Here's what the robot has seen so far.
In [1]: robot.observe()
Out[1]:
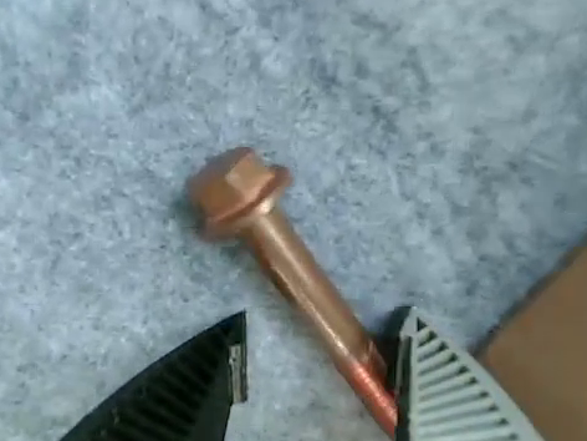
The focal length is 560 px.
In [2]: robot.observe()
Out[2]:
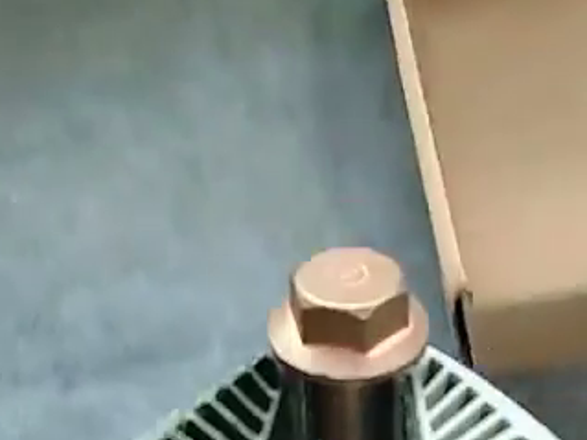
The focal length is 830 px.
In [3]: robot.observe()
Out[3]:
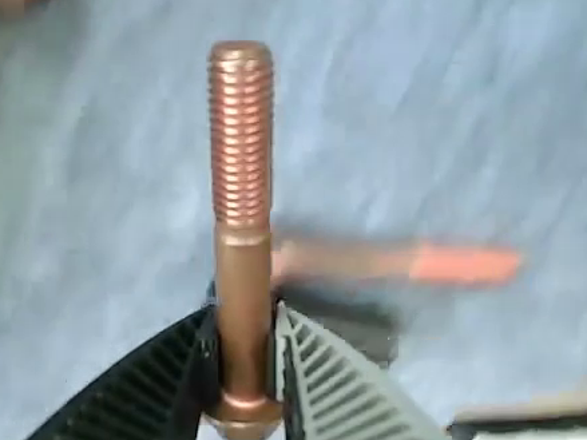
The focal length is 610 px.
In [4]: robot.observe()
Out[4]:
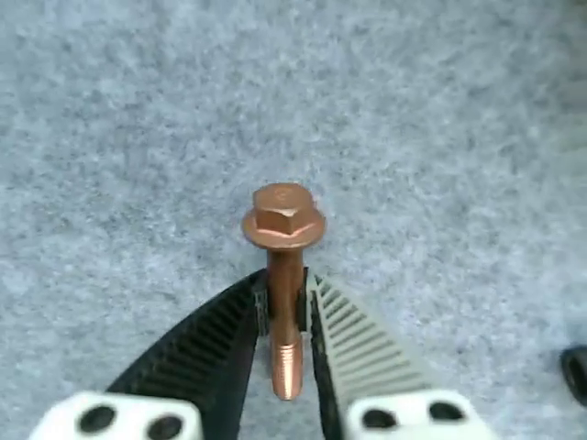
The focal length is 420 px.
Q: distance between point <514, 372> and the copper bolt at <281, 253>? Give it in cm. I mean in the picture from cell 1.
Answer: Straight line: 5.0 centimetres.
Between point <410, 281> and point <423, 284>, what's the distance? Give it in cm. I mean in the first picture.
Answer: Straight line: 0.3 centimetres.
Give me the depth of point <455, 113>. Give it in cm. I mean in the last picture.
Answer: 10.7 centimetres from the camera.
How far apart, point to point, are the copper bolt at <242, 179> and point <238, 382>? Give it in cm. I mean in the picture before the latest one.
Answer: About 4.2 centimetres.
